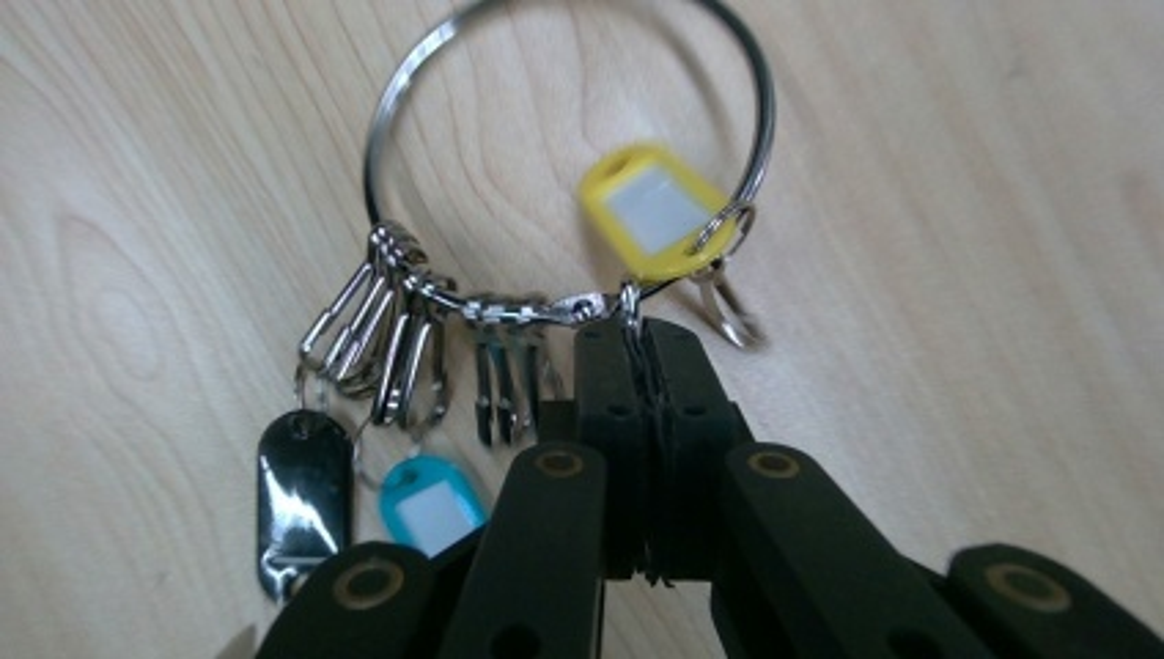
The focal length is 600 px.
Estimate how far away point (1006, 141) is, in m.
0.139
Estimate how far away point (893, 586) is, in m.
0.052
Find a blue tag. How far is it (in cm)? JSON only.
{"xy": [429, 506], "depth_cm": 13.1}
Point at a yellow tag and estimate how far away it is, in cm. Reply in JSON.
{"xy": [652, 201], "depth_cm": 13.7}
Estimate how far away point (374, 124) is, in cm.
14.1
